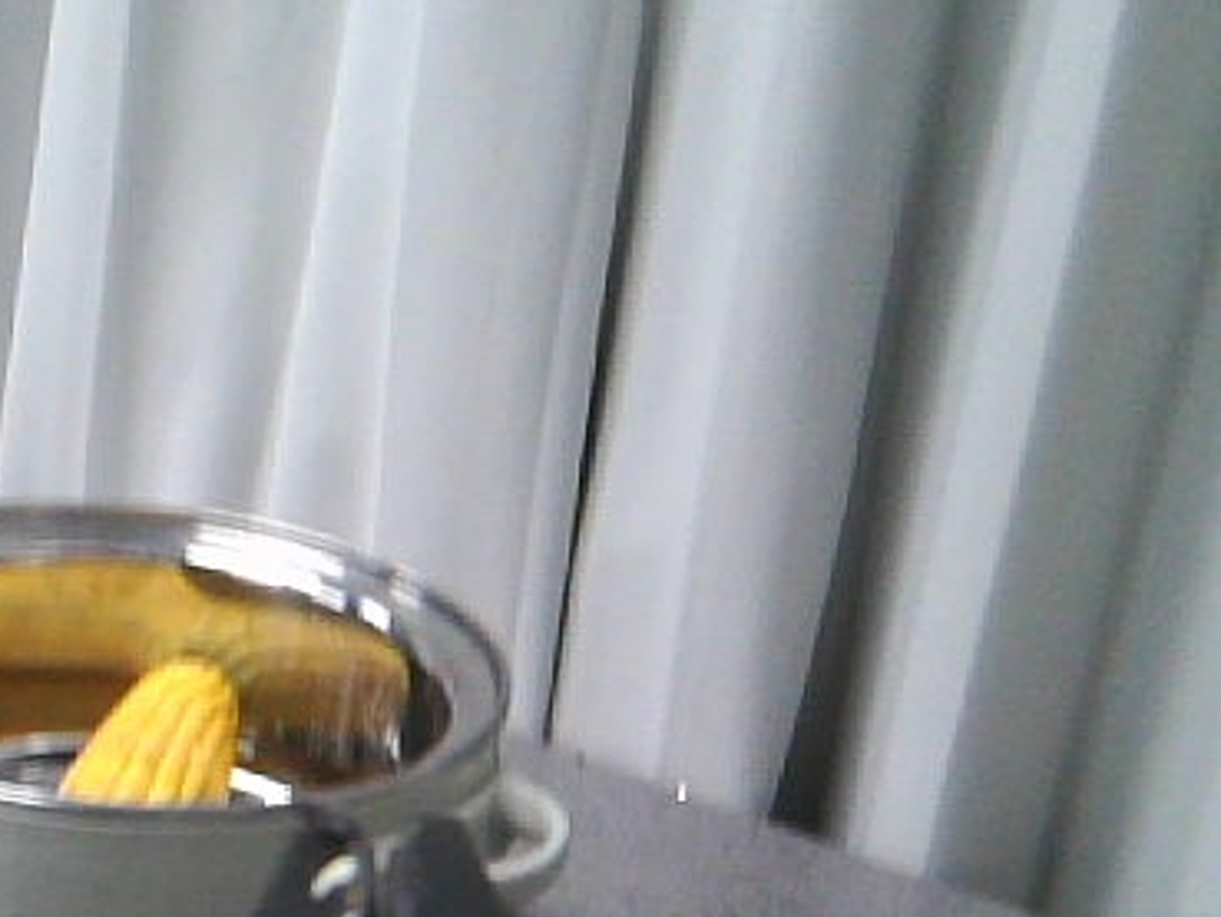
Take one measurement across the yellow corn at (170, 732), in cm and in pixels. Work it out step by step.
True size ≈ 4.4 cm
Edge pixels: (102, 727), (237, 737)
Size in pixels = sqrt((237 - 102)^2 + (737 - 727)^2) = 135 px
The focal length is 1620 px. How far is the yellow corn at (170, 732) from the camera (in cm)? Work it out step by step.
Distance from the camera = focal length * true size / size in pixels = 1620 * 4.4 / 135 = 52.8 cm
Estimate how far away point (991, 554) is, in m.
0.680
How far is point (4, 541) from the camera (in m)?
0.566
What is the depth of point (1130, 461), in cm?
68.3
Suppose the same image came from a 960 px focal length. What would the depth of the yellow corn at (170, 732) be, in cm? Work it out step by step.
Distance from the camera = focal length * true size / size in pixels = 960 * 4.4 / 135 = 31.3 cm
